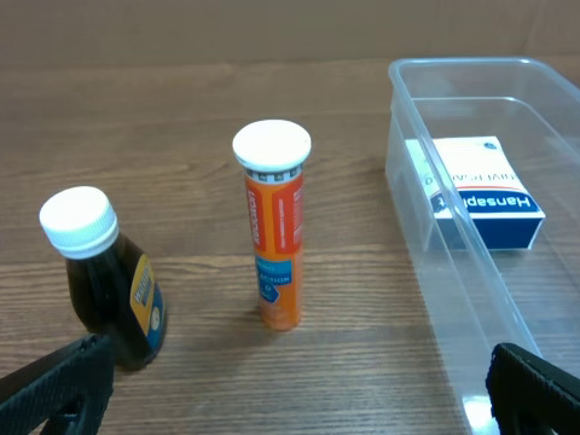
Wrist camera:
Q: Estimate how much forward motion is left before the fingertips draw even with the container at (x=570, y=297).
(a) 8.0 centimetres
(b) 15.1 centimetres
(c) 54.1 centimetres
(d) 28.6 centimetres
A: b
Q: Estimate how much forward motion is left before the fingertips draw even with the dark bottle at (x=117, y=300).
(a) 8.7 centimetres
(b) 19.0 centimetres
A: a
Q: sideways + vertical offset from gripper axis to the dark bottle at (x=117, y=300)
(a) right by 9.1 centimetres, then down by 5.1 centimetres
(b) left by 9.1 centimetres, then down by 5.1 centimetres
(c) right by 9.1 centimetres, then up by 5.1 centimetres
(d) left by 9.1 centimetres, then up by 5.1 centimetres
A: b
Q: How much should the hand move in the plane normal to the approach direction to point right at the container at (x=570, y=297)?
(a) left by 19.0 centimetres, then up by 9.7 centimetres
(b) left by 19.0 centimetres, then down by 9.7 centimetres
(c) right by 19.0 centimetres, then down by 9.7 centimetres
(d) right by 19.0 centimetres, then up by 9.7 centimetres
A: c
